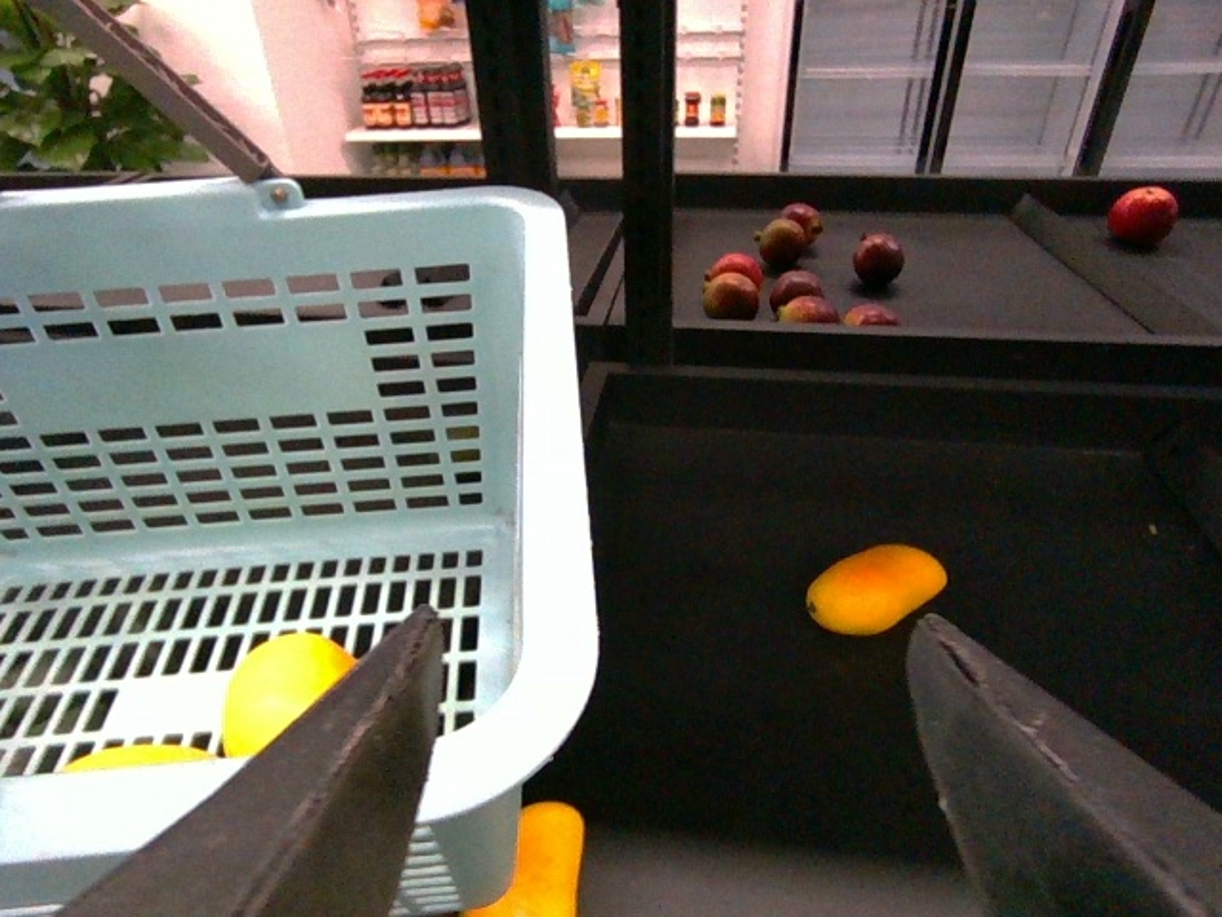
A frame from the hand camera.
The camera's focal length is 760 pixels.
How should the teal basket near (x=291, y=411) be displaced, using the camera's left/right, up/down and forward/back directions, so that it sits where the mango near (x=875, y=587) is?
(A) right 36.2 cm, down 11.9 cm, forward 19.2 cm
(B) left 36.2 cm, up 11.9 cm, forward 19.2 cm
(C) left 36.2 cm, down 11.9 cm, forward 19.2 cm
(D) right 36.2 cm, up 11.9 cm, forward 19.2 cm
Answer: A
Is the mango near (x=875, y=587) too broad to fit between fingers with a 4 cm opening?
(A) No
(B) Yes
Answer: B
